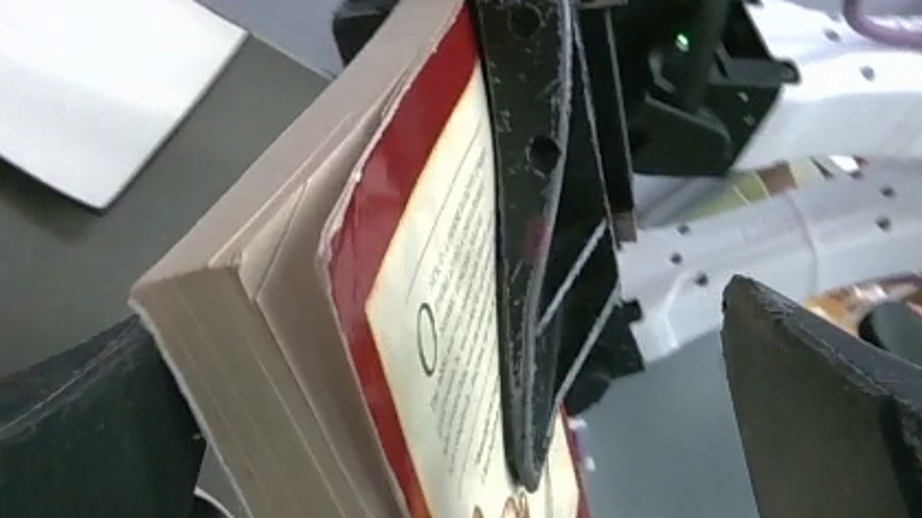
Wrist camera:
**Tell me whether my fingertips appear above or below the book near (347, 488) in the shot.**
Above.

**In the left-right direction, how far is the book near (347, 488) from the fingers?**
Left 16 millimetres.

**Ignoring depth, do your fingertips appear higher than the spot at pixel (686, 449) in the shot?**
Yes.

